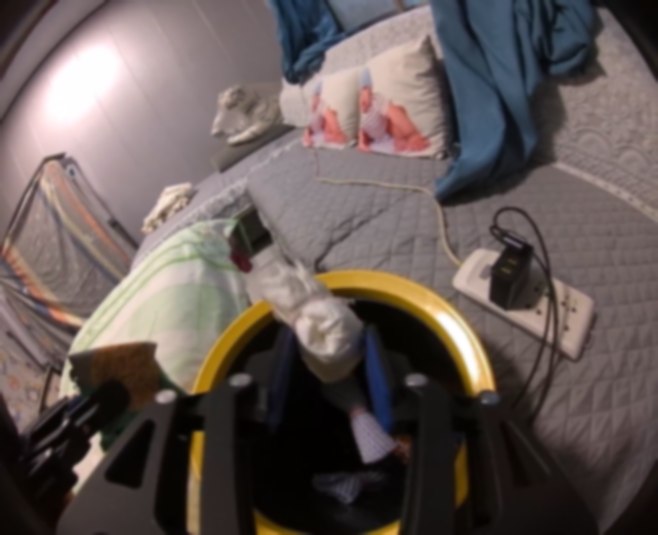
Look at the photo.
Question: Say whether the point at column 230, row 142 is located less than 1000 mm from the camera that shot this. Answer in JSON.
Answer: {"value": false}

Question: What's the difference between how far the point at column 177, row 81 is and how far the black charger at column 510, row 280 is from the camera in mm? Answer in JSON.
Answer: {"value_mm": 1262}

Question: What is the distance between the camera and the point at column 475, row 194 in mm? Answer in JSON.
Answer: {"value_mm": 438}

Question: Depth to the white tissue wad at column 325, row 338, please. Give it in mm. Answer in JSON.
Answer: {"value_mm": 112}

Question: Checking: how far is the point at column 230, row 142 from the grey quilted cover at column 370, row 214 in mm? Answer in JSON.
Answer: {"value_mm": 1801}

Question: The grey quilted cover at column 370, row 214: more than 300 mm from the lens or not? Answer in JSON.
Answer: {"value": true}

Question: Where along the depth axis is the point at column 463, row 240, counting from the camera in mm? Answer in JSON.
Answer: {"value_mm": 369}

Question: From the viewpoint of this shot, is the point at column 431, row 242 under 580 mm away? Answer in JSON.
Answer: {"value": true}

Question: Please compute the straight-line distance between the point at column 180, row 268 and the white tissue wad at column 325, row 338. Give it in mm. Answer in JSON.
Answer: {"value_mm": 463}

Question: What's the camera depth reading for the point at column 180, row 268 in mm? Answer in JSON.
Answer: {"value_mm": 459}

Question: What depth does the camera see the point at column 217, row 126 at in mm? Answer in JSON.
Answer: {"value_mm": 1661}

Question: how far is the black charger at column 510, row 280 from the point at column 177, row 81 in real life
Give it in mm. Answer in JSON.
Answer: {"value_mm": 2577}

